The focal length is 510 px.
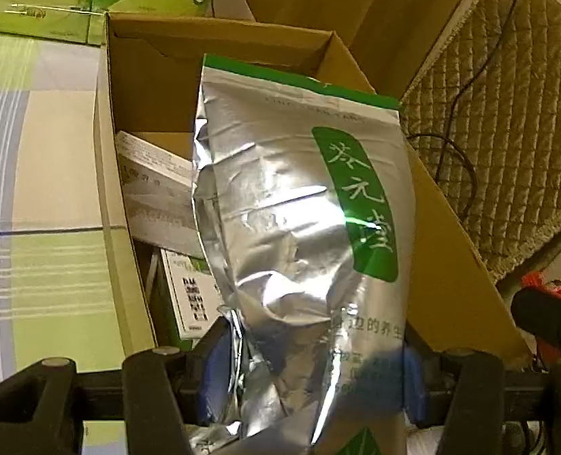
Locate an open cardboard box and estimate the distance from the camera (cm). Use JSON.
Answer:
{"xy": [115, 181], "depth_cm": 26.5}

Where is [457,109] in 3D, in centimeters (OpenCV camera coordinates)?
(30.9, -20.8, 84.1)

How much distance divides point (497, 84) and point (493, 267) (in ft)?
0.999

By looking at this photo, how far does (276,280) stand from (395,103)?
91 millimetres

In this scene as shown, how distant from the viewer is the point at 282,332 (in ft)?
0.423

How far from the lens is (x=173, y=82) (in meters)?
0.431

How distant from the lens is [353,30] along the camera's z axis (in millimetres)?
882

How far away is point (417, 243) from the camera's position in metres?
0.366

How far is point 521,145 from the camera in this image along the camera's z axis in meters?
0.734

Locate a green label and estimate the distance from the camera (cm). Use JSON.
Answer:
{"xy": [359, 205], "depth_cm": 14.1}

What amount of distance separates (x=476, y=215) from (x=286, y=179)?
741 mm

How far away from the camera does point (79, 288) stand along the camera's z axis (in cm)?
35.7

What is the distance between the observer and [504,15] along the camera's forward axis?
73.9 centimetres

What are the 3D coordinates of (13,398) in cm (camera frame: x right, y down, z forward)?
(-4.9, 3.1, 8.0)

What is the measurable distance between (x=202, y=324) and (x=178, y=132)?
25.0 cm

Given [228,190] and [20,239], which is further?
[20,239]

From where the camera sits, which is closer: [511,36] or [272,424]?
[272,424]

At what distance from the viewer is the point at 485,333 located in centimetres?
30.6

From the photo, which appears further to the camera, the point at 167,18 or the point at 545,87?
the point at 545,87
